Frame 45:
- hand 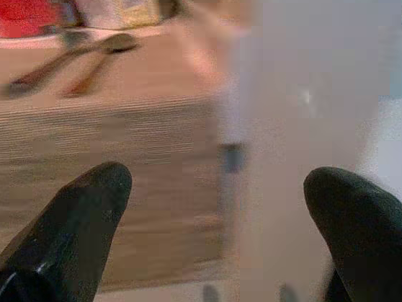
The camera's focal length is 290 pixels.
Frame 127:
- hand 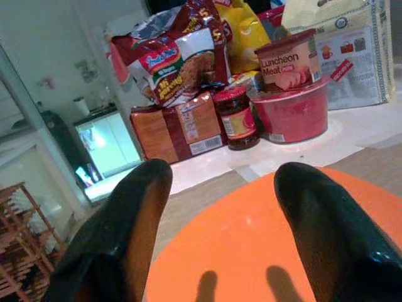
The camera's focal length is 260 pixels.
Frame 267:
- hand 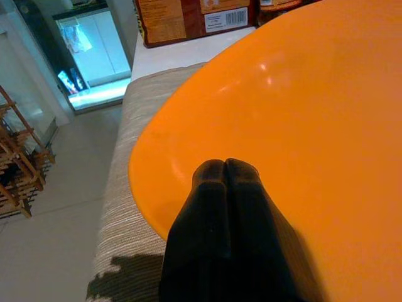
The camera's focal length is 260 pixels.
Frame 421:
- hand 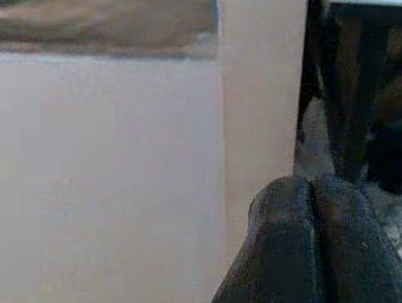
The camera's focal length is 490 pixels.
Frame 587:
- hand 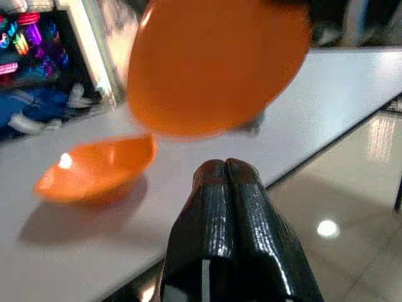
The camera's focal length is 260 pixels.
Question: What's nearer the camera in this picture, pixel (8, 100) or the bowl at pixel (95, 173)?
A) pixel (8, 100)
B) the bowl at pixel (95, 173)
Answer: B

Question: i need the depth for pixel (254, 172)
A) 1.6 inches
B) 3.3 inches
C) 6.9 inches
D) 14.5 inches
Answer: B

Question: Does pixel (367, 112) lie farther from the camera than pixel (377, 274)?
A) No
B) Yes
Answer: A

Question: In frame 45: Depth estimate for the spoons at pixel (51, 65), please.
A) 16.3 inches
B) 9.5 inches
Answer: B

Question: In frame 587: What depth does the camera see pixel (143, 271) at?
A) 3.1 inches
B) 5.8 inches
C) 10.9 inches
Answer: C

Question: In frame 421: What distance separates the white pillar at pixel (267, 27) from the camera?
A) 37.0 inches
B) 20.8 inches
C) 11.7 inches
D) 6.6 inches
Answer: B

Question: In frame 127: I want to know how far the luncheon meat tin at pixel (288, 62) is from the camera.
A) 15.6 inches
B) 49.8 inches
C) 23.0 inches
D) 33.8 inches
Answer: A

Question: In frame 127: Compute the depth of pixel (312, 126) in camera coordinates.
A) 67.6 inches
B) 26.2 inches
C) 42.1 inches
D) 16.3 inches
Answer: D

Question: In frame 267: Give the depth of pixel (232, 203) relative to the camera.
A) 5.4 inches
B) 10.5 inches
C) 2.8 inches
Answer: C

